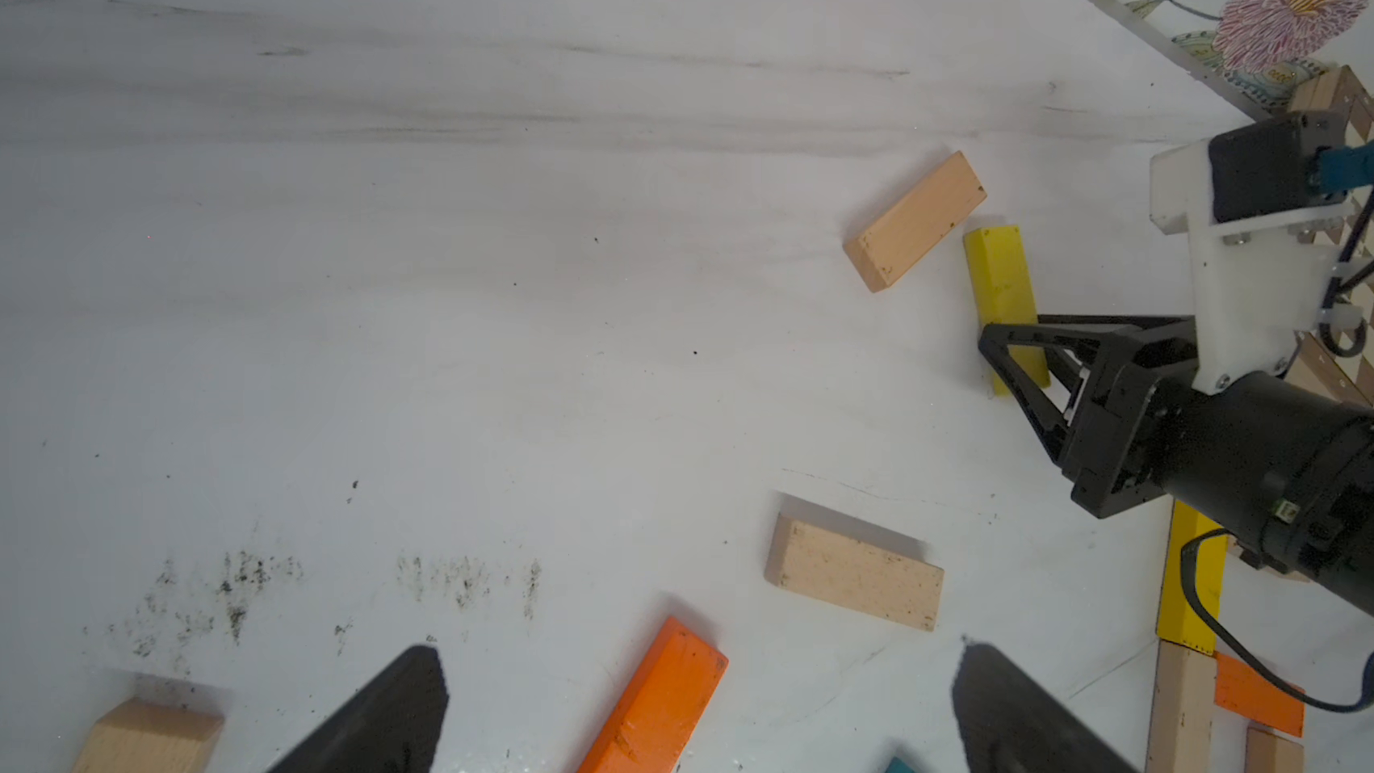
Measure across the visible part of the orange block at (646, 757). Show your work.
Real span ≈ 3.3 cm
Edge pixels: (600, 732), (672, 772)
Apparent span = √((672 − 600)² + (772 − 732)²) = 82 px
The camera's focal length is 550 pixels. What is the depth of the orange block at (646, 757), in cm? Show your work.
Depth = focal length × real span ÷ apparent span = 550 × 3.3 ÷ 82 = 22.1 cm
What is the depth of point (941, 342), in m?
0.299
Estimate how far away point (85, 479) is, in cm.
17.9
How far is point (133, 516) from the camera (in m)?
0.182
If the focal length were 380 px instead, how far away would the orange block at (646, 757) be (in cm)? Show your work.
Depth = focal length × real span ÷ apparent span = 380 × 3.3 ÷ 82 = 15.3 cm
